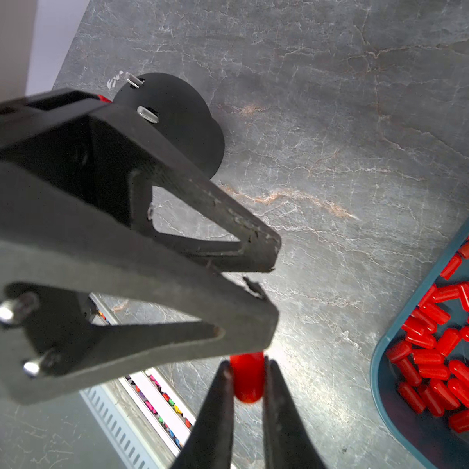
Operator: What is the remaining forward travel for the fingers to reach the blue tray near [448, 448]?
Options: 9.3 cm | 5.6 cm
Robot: 5.6 cm
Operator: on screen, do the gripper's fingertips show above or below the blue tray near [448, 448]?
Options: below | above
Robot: above
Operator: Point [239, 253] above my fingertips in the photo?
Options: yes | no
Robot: yes
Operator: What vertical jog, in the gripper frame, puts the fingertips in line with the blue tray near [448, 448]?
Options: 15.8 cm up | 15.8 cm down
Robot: 15.8 cm down
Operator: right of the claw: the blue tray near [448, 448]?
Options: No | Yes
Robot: Yes
